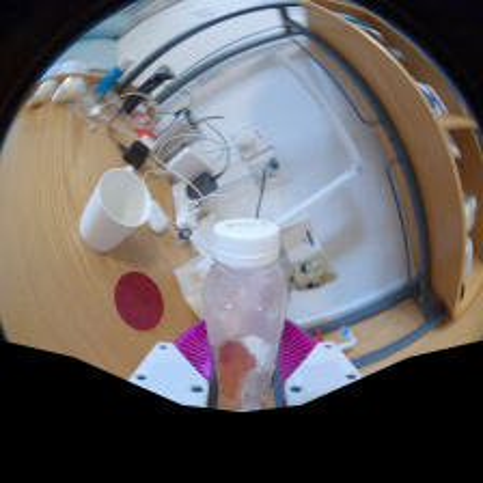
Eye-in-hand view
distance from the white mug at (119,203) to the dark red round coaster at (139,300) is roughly 137 millimetres
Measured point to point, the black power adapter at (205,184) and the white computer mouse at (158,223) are 131 millimetres apart.
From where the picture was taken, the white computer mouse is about 304 millimetres away.
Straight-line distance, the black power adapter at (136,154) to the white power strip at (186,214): 158 millimetres.
